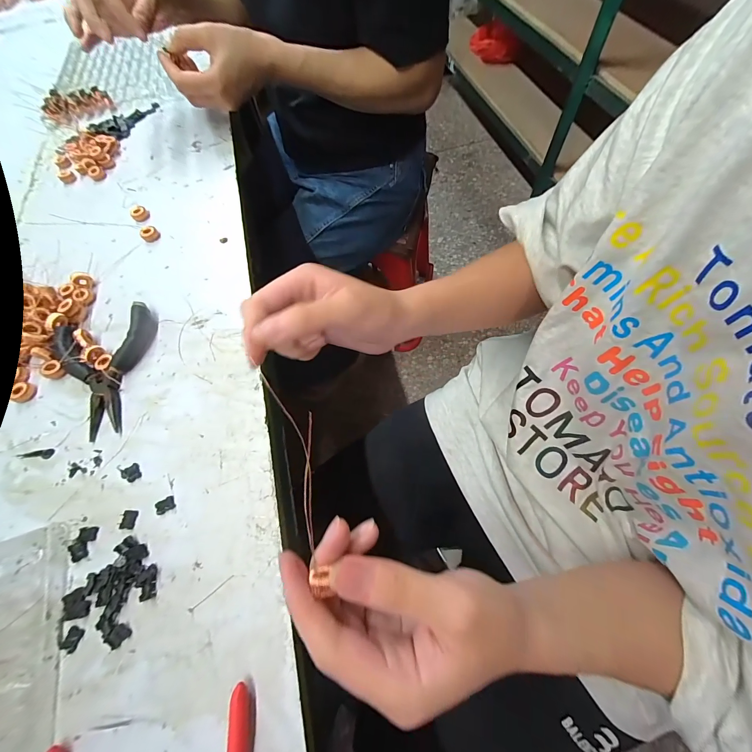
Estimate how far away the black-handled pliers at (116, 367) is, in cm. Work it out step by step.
Edge pixels: (56, 327), (93, 442)
True span across the line of sight ~ 10.9 cm
Span in pixels = sqrt((93 - 56)**2 + (442 - 327)**2) = 121 px
Focal length ~ 320 px
Depth = focal length * true span / span in pixels = 320 * 10.9 / 121 = 28.8 cm
